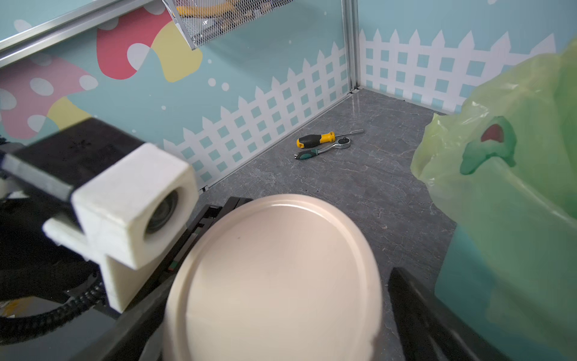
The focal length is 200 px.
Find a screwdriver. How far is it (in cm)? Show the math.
Pixel: (309, 140)
Opposite edges: (297, 143), (361, 132)
Size in pixels = √((361 - 297)² + (143 - 132)²) = 65 px
Physical size ≈ 18.2 cm
Distance from the camera = focal length · physical size / size in pixels = 200 · 18.2 / 65 = 56.0 cm
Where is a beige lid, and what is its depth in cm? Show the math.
Pixel: (275, 292)
Opposite edges: (175, 277), (379, 277)
Size in pixels = 379 - 175 = 204 px
Physical size ≈ 7.7 cm
Distance from the camera = focal length · physical size / size in pixels = 200 · 7.7 / 204 = 7.5 cm
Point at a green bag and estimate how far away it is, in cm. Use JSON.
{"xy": [493, 163], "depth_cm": 10.9}
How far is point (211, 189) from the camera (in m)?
0.61
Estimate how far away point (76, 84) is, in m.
0.43
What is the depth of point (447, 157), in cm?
14.8
